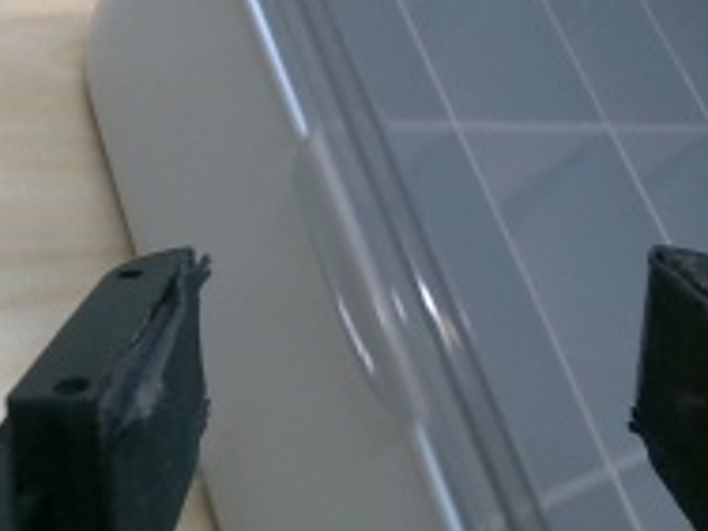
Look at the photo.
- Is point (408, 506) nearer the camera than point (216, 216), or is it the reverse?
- point (408, 506)
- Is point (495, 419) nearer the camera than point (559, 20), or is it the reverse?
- point (495, 419)
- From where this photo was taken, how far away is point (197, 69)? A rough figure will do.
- about 149 mm
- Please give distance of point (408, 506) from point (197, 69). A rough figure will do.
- about 86 mm
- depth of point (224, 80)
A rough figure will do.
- about 142 mm
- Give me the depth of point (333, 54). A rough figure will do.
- about 130 mm
